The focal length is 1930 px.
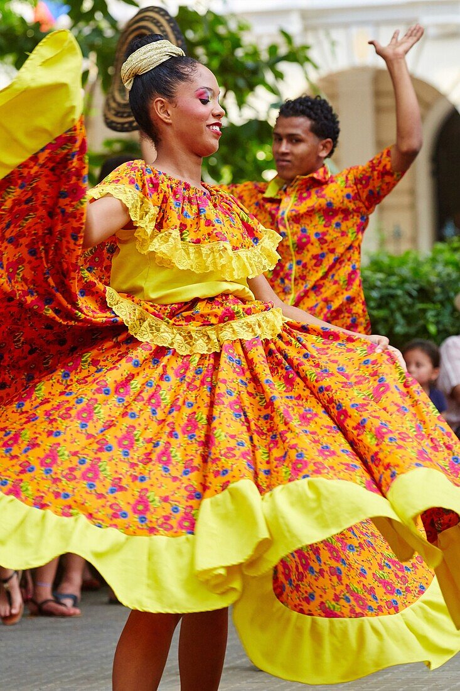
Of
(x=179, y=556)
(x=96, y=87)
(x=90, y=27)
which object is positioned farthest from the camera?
(x=96, y=87)

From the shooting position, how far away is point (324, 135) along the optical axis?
8.95 m

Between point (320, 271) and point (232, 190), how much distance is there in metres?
0.78

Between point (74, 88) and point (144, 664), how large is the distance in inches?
57.3

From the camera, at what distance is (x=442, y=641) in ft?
17.5

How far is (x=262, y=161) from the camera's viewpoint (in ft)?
42.9

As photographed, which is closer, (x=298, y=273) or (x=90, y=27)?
(x=298, y=273)

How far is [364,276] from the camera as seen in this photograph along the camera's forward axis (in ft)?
46.5

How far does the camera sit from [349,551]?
17.8 feet

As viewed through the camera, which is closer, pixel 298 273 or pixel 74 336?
pixel 74 336

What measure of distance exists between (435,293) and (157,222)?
8.89 metres

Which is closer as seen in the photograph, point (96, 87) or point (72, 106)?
point (72, 106)

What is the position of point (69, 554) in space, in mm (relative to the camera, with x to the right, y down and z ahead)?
(-893, 1168, 10774)

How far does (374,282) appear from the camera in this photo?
14010 millimetres

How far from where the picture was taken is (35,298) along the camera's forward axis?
16.8 feet

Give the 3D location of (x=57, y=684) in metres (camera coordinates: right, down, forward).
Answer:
(-0.65, 1.28, 7.27)

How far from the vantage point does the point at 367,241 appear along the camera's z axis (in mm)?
26477

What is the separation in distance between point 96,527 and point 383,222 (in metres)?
24.8

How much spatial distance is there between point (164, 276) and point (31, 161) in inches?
34.6

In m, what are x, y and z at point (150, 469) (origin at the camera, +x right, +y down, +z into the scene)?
(-0.19, 0.30, 4.74)

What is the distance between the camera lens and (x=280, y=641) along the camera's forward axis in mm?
5364

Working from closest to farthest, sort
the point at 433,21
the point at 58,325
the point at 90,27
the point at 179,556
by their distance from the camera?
the point at 179,556 < the point at 58,325 < the point at 90,27 < the point at 433,21

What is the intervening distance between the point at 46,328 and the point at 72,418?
0.48m
